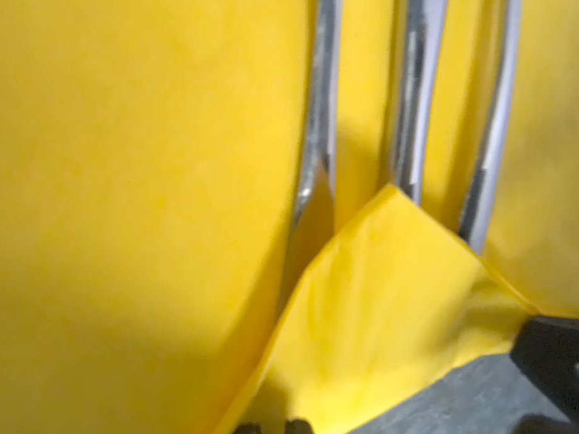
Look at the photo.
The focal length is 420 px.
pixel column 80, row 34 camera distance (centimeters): 5.8
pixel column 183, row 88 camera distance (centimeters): 6.8
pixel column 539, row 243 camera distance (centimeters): 13.7
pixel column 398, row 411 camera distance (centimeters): 13.3
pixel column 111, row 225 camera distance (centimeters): 6.8
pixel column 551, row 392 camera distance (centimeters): 12.1
